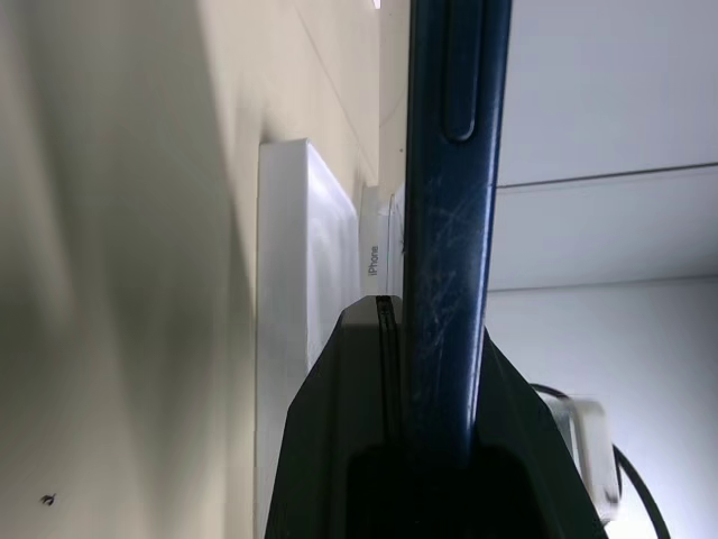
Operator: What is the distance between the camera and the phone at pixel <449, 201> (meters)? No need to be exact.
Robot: 0.06 m.
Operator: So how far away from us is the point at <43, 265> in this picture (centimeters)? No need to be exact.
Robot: 9 cm.
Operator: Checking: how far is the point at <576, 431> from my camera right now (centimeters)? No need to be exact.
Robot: 18 cm.
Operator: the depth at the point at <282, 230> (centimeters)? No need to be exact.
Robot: 20 cm.
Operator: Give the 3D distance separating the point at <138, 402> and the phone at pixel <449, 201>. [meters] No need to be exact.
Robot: 0.10 m.
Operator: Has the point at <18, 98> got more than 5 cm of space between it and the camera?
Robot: Yes.
